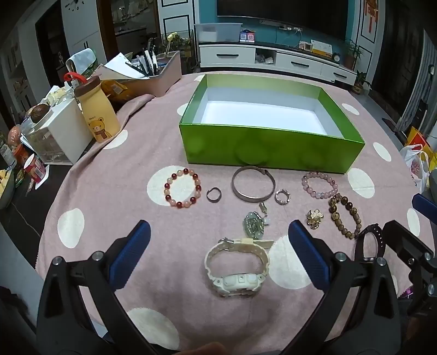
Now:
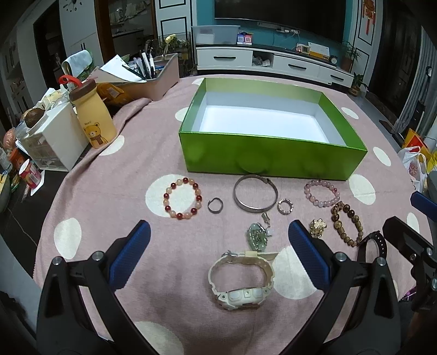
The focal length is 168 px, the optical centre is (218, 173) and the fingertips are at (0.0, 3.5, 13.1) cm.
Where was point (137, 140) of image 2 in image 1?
[140, 134]
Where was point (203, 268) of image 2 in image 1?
[200, 255]
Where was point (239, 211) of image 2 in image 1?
[236, 200]
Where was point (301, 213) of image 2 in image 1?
[298, 204]
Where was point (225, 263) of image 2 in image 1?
[222, 251]
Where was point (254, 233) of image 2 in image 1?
[251, 221]
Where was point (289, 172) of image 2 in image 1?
[287, 164]
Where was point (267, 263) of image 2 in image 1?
[263, 251]
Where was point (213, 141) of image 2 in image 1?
[213, 133]
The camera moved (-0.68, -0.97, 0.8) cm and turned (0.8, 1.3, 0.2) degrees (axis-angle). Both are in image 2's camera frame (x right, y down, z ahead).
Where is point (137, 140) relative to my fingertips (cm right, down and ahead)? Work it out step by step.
Same point in image 1: (140, 134)
Lens distortion: too large to triangulate
Depth by eye ≈ 30.1 cm
Right of the camera ≈ -16.0 cm
Down from the camera ≈ -6.4 cm
Offset = (right, down, depth) − fingertips = (-16.0, -6.4, 30.1) − (0.0, 3.5, 13.1) = (-16.0, -9.9, 17.0) cm
Is that point where the fingertips would close? no
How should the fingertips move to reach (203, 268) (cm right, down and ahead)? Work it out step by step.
Same point in image 1: (200, 255)
Lens distortion: too large to triangulate
Depth by eye ≈ 16.3 cm
Right of the camera ≈ -1.7 cm
Down from the camera ≈ 10.5 cm
Offset = (right, down, depth) − fingertips = (-1.7, 10.5, 16.3) − (0.0, 3.5, 13.1) = (-1.7, 7.0, 3.2) cm
Is that point where the fingertips would close? no
